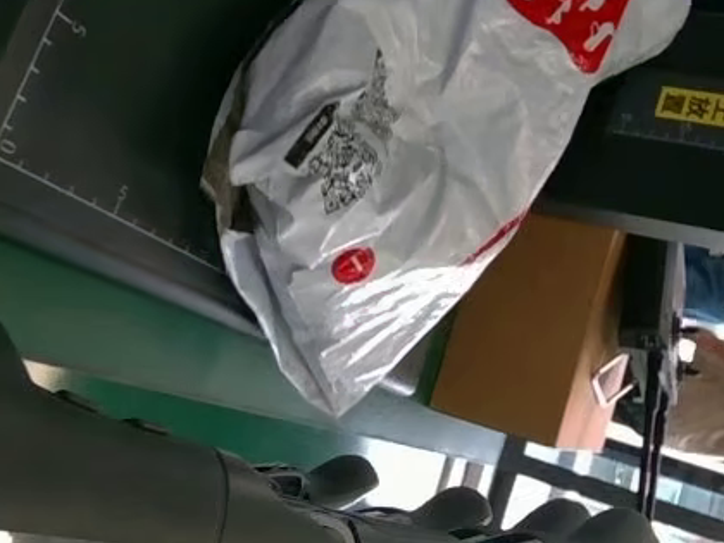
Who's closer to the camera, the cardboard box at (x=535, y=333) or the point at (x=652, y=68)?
point at (x=652, y=68)
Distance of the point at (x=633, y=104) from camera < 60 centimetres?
yes
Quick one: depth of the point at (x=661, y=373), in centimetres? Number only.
60.0
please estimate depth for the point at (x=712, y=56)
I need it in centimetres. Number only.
45.8
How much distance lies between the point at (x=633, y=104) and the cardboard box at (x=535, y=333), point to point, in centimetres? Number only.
21.5
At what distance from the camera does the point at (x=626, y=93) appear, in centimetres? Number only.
48.0
